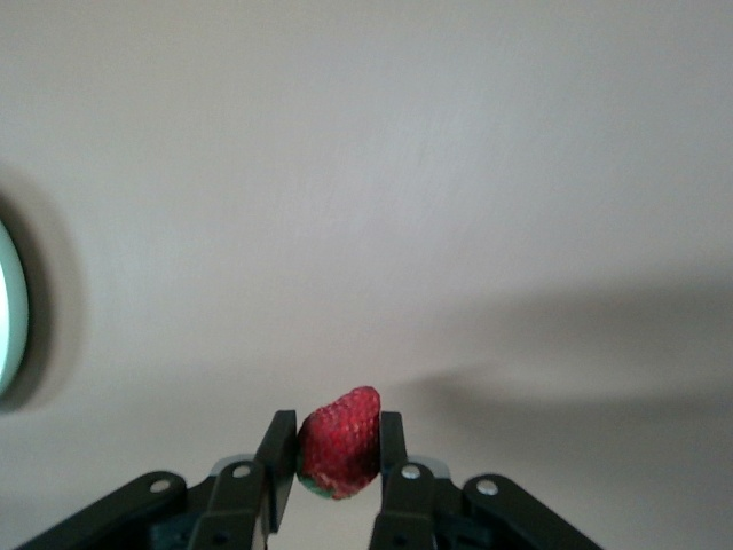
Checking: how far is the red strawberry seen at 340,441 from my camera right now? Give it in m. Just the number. 0.146
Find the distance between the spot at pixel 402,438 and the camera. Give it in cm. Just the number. 13.8
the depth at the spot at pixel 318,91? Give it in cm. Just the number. 23.3
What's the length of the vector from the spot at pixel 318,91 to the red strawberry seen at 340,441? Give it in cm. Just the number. 17.7
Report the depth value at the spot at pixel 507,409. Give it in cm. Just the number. 21.7
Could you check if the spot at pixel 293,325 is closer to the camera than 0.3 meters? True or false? True.
